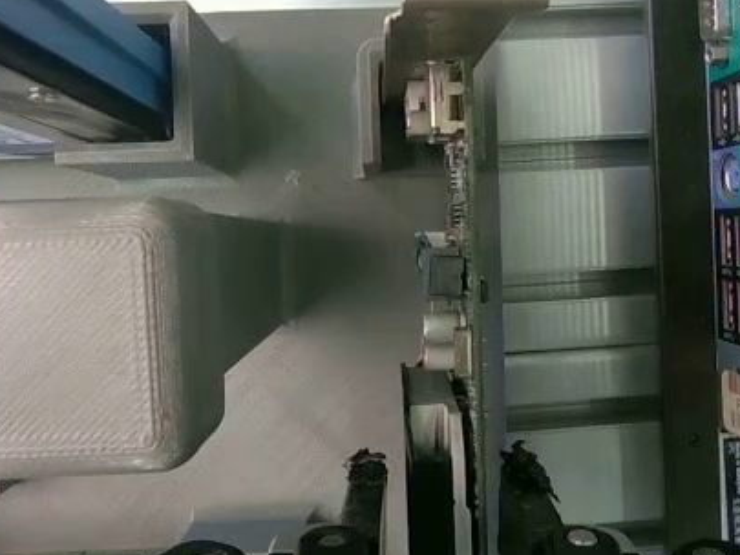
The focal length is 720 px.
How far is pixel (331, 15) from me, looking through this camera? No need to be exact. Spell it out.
twenty-one centimetres

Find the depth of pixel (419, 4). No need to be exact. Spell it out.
nine centimetres

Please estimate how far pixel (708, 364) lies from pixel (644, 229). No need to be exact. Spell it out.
four centimetres

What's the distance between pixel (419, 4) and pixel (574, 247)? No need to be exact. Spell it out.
fourteen centimetres

